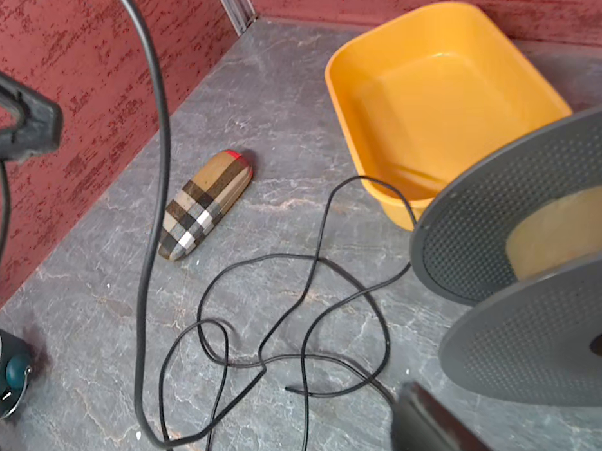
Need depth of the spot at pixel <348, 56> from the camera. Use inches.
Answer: About 21.3 in.
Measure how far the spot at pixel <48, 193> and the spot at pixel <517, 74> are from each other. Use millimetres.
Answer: About 647 mm.
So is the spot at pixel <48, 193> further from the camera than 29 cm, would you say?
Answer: Yes.
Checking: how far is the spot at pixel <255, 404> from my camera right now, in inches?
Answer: About 16.7 in.
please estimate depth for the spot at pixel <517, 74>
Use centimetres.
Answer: About 45.3 cm.
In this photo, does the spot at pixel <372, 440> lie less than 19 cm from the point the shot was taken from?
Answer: No.
